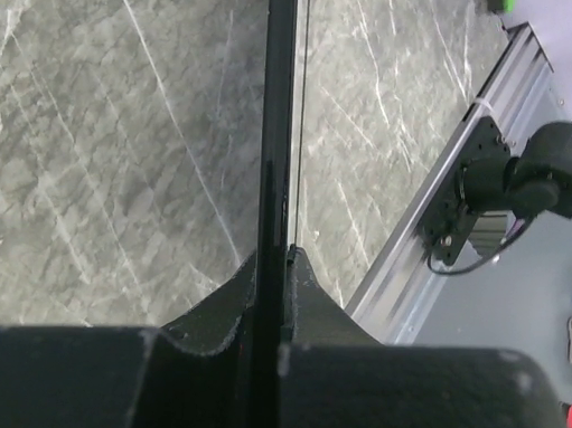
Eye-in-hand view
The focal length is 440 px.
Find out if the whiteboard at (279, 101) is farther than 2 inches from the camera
Yes.
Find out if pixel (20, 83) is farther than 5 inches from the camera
Yes.
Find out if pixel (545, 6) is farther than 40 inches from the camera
No.
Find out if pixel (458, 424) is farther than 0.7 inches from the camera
Yes.
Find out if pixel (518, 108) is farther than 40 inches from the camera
No.
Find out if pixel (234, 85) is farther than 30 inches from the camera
No.
